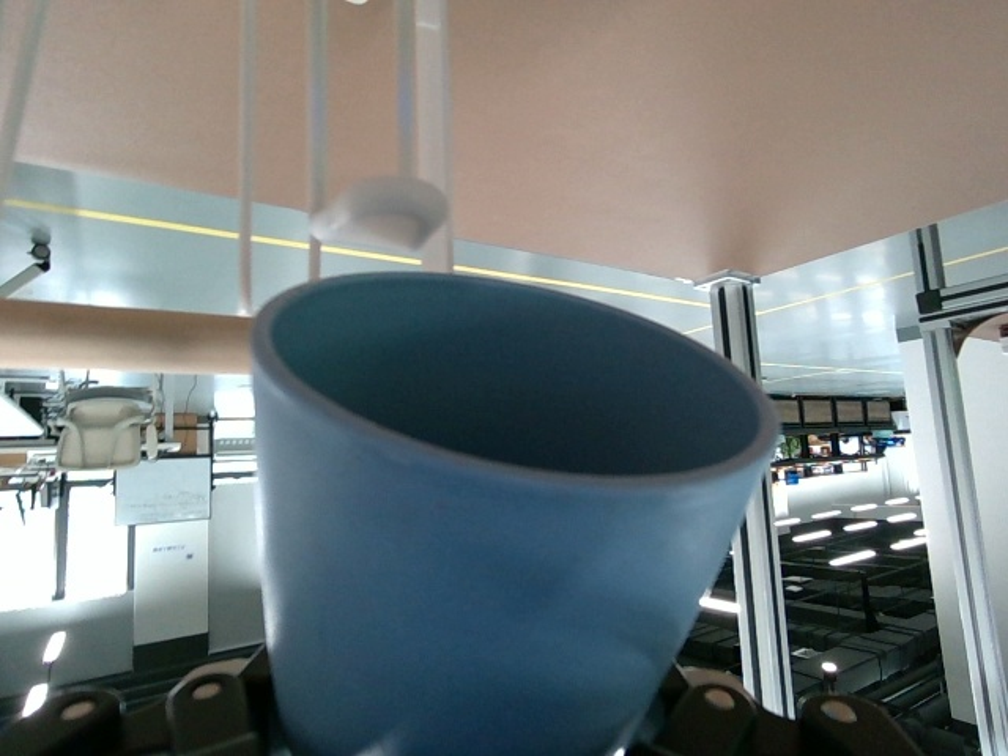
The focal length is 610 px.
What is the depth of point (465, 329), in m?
0.123
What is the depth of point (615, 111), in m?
0.354
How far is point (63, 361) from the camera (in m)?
0.119
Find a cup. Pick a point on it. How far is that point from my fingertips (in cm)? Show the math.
Where the fingertips would meet: at (470, 615), depth ≈ 16.4 cm
Cup: at (509, 471), depth ≈ 6.7 cm
Forward = object depth - fingertip depth = 6.7 - 16.4 = -9.7 cm
Right of the fingertips ≈ 1.0 cm
Down from the fingertips ≈ -5.3 cm
Distance = sqrt(forward^2 + right^2 + down^2) = sqrt((-9.7)^2 + 1.0^2 + (-5.3)^2) = 11.1 cm
